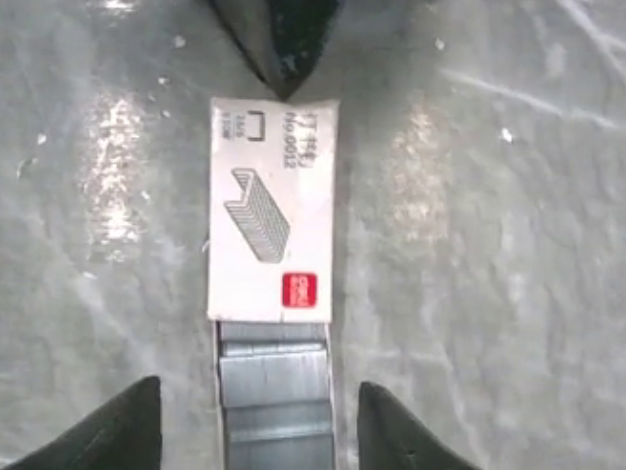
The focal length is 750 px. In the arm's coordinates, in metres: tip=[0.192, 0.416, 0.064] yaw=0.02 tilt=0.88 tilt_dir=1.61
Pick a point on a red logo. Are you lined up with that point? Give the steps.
Red logo: at (296, 283)
Going straight down, the gripper lands at: (267, 380)
Error right in the image ≈ 0.007 m
Error up in the image ≈ 0.025 m
Image right, in the arm's axes = (cos(yaw), sin(yaw)) = (cos(0.02), sin(0.02)) = (1.000, 0.020)
Image up, in the arm's axes = (-sin(yaw), cos(yaw)) = (-0.020, 1.000)
Move = error right × image right + error up × image up = 0.007 × (1.000, 0.020) + 0.025 × (-0.020, 1.000) = (0.007, 0.025) m
New position = tip + move = (0.192, 0.416) + (0.007, 0.025) = (0.199, 0.441) m
Distance to move = √(0.007² + 0.025²) = 0.026 m
Lined up (within 0.02 m)? 0.026 ≥ 0.02, so no
